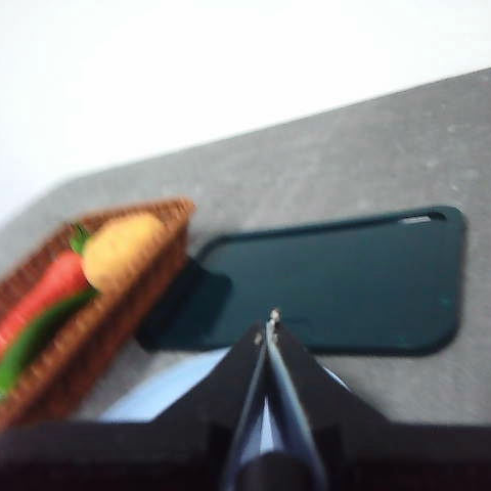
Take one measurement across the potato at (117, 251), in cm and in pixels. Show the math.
Physical span ≈ 8.7 cm
Edges: (87, 278), (156, 218)
Span in pixels = √((156 − 87)² + (278 − 218)²) = 91 px
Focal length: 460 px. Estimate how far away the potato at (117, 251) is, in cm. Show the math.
Depth = focal length × physical span ÷ span in pixels = 460 × 8.7 ÷ 91 = 44.0 cm
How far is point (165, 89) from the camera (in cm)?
80.8
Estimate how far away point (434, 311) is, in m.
0.305
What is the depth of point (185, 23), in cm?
72.8
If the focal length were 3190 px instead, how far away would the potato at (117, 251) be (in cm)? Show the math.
Depth = focal length × physical span ÷ span in pixels = 3190 × 8.7 ÷ 91 = 305.0 cm
